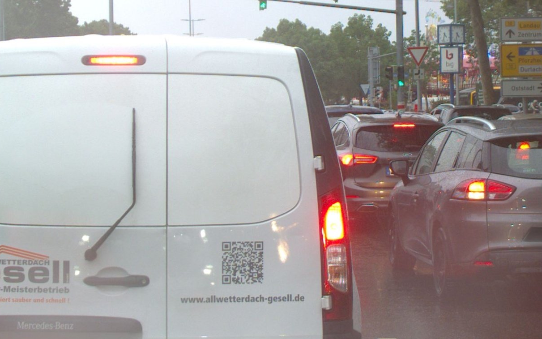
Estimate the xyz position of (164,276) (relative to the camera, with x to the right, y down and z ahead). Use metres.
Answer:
(-0.38, 0.38, 5.48)

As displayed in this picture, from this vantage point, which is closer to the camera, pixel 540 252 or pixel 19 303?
pixel 19 303

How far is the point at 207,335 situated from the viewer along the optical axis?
18.0 ft

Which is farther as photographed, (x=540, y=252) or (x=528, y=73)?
(x=528, y=73)

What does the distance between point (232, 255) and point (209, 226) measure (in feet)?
0.43

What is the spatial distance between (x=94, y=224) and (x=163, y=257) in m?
0.27

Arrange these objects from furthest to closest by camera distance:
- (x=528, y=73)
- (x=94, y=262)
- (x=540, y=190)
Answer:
(x=528, y=73), (x=540, y=190), (x=94, y=262)

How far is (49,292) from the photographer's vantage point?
5476mm

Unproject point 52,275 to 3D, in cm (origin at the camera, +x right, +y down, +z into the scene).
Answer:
(-78, 38, 549)

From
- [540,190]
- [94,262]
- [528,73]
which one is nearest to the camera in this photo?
[94,262]

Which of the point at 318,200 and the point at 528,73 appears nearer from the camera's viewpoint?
the point at 318,200

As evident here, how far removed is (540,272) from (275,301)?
6.23m

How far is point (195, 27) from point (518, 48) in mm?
38977

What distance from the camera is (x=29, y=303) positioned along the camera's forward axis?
17.9 ft

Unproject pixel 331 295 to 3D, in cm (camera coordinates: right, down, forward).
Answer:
(22, 45, 552)

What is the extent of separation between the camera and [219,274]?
18.1ft

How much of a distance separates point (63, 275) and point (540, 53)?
39315 mm

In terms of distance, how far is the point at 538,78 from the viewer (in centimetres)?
4372

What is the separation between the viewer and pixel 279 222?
5.51 m

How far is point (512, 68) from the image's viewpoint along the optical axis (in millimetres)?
43546

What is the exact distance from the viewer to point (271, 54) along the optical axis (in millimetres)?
5661

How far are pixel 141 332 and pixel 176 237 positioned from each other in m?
0.36

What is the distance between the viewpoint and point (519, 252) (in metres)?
11.4
